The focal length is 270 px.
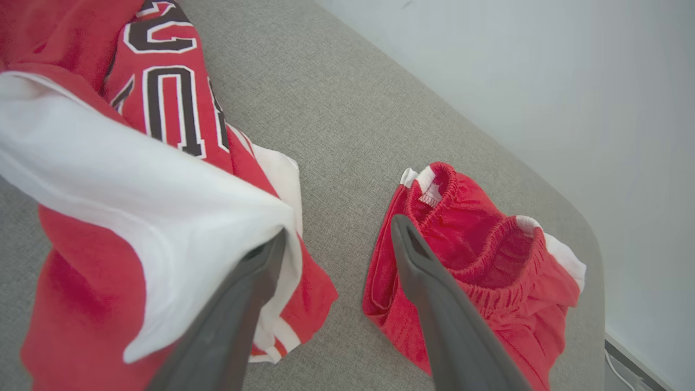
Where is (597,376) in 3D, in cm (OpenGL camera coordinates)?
(23.9, -17.4, -23.9)

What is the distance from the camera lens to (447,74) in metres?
0.428

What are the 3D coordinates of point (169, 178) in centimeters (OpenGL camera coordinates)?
(-6.8, 0.6, -10.1)

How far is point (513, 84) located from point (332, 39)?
0.936 ft

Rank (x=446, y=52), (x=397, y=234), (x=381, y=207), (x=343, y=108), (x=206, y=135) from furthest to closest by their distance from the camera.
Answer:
(x=446, y=52) → (x=343, y=108) → (x=381, y=207) → (x=206, y=135) → (x=397, y=234)

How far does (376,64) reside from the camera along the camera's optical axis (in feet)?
0.966

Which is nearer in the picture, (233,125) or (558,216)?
(233,125)

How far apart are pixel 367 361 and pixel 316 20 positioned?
321 millimetres

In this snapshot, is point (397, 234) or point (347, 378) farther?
point (347, 378)

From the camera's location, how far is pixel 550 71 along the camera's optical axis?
1.172 feet

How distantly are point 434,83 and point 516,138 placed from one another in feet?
0.545

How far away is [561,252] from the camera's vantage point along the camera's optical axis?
0.611ft

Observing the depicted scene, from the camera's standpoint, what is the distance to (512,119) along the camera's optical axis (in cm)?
42.6

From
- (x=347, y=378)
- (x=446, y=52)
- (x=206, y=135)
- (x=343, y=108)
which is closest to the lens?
(x=206, y=135)

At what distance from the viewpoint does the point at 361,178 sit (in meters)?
0.214

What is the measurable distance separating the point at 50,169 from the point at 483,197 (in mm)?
247

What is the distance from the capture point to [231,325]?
0.205 ft

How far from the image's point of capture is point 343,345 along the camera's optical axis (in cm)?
16.4

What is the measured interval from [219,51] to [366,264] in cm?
20.3

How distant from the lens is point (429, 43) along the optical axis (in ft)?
1.343

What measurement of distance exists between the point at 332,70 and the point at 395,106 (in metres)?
0.072

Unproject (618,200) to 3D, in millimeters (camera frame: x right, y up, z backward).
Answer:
(449, -11, -423)

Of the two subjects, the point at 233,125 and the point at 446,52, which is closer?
the point at 233,125
